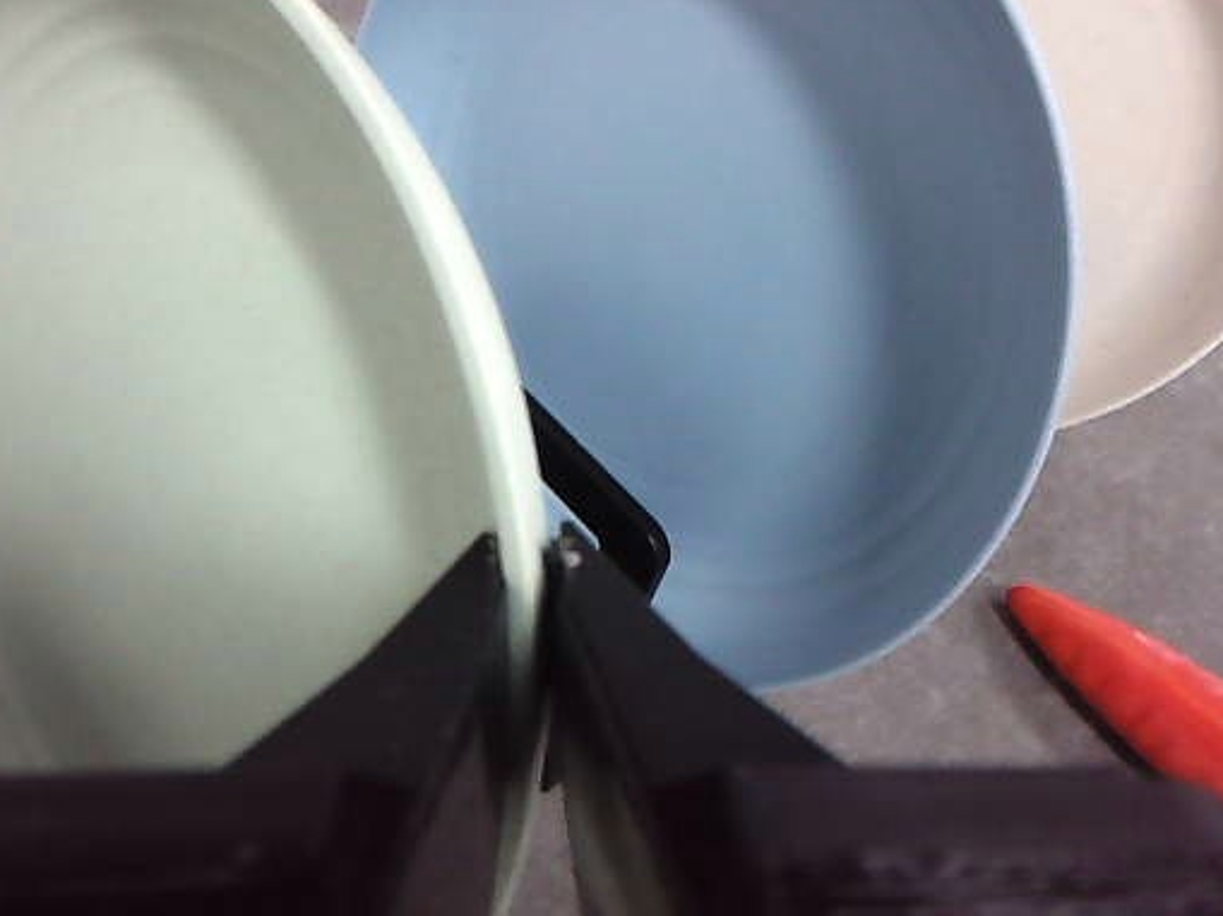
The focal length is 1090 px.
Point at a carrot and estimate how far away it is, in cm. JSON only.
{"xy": [1192, 724], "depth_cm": 29.4}
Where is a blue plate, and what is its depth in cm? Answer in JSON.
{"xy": [712, 73], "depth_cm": 25.6}
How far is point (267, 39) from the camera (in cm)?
13.9
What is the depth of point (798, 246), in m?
0.249
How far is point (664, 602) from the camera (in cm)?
27.4
